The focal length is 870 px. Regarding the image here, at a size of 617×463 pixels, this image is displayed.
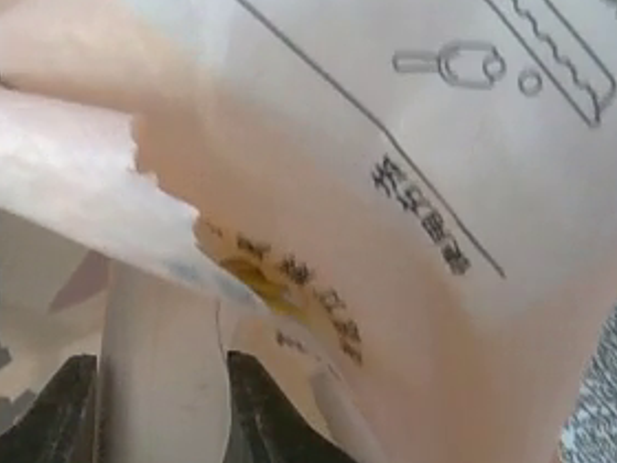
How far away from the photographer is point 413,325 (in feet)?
0.38

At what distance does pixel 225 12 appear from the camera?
104mm

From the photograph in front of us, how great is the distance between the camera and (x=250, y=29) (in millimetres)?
105

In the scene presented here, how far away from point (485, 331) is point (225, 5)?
5.4cm

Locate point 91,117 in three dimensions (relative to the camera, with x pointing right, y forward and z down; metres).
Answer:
(-0.024, 0.093, -0.013)

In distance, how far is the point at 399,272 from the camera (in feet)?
0.38

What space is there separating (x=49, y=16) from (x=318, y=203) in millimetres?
40

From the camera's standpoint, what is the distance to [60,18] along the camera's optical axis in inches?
4.01

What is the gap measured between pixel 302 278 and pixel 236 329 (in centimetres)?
2.7

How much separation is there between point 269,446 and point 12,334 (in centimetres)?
7.6

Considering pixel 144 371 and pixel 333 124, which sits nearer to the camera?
pixel 333 124

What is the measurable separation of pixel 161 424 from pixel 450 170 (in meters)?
0.06

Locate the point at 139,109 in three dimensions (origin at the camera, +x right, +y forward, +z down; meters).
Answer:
(-0.021, 0.104, -0.015)

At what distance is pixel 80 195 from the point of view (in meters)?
0.09

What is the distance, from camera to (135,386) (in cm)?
13.2

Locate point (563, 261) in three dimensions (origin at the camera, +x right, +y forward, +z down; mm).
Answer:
(32, 117, 4)

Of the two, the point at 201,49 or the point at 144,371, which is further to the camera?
the point at 144,371

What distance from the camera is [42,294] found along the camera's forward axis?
0.519ft

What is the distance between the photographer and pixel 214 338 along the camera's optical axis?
0.14m

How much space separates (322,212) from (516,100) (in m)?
0.03

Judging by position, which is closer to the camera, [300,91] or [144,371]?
[300,91]
